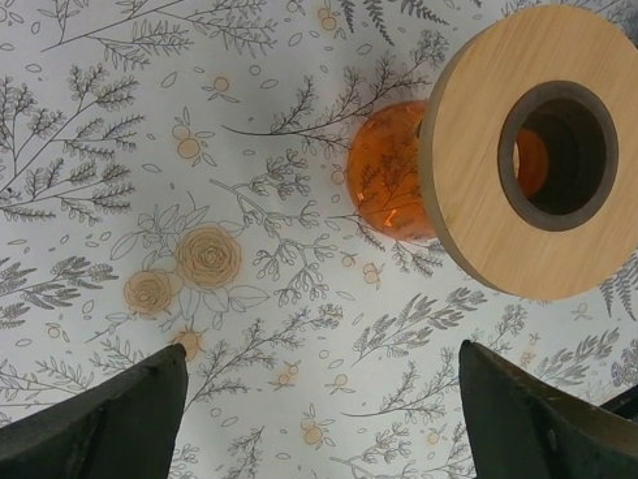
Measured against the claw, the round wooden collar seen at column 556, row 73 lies right.
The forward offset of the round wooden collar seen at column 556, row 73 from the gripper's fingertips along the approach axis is 4.6 in.
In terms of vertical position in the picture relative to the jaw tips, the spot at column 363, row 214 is further up.
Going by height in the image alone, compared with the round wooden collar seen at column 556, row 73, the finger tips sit lower.
